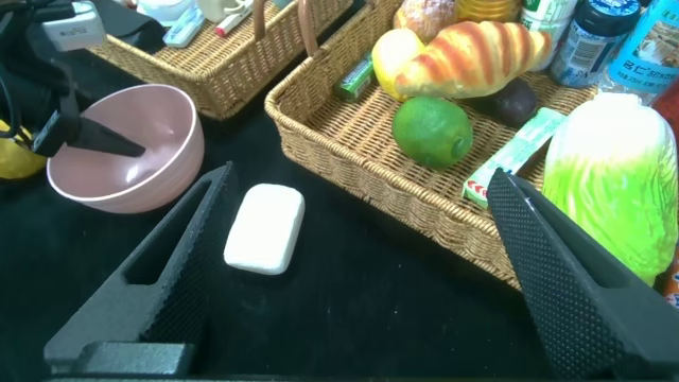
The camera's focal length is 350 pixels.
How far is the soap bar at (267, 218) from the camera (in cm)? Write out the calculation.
Physical size ≈ 8.7 cm
Endpoints: (252, 272), (277, 185)
Apparent size = √((277 − 252)² + (272 − 185)²) = 91 px
Depth = focal length × physical size / apparent size = 350 × 8.7 / 91 = 33.5 cm
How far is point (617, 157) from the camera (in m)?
0.245
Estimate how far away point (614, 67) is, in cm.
33.9
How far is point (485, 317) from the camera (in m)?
0.279
